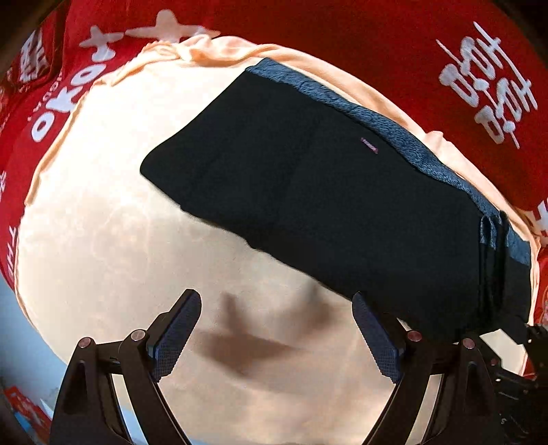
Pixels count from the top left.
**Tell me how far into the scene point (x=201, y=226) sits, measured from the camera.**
around 15.5 cm

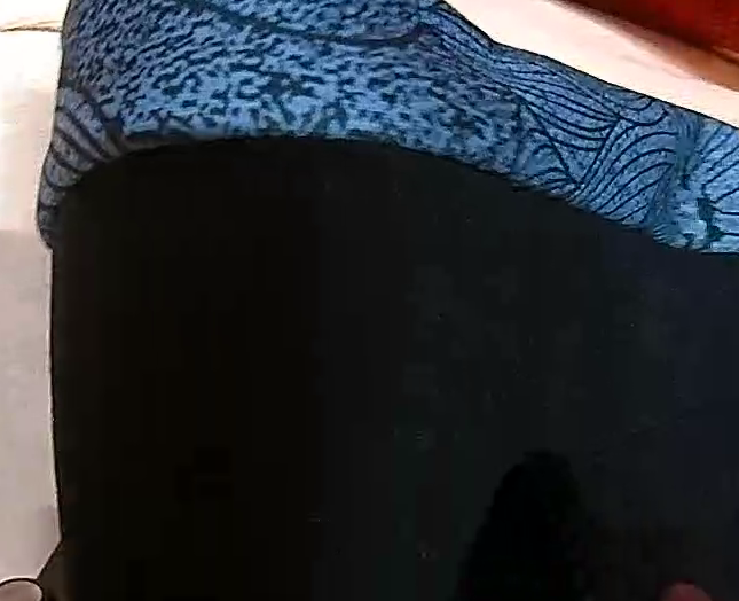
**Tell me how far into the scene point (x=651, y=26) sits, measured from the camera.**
around 24.9 cm

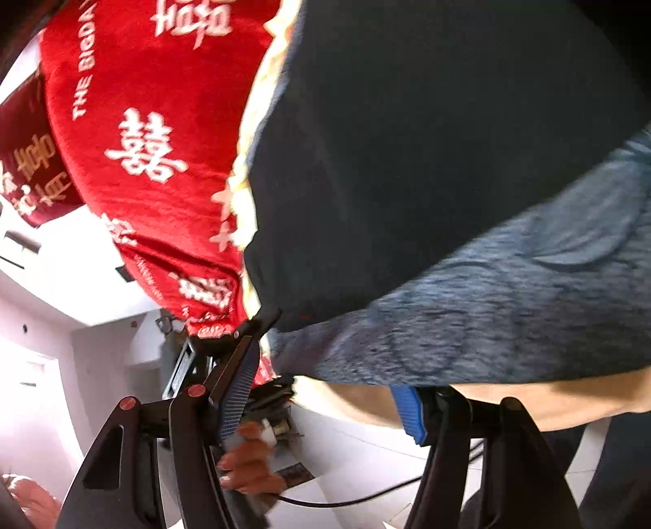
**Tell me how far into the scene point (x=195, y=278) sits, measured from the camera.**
around 95.5 cm

